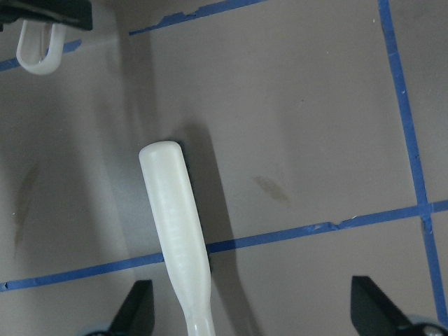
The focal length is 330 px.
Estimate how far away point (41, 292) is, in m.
0.35
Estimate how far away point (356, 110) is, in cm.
32.0
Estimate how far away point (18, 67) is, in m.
0.34
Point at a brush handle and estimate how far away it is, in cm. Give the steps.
Location: (166, 181)
Edges: (161, 245), (202, 235)
Apparent size = √((202 − 161)² + (245 − 235)²) = 42 px
Actual size ≈ 3.7 cm
Distance = focal length × actual size ÷ apparent size = 330 × 3.7 ÷ 42 = 29.1 cm
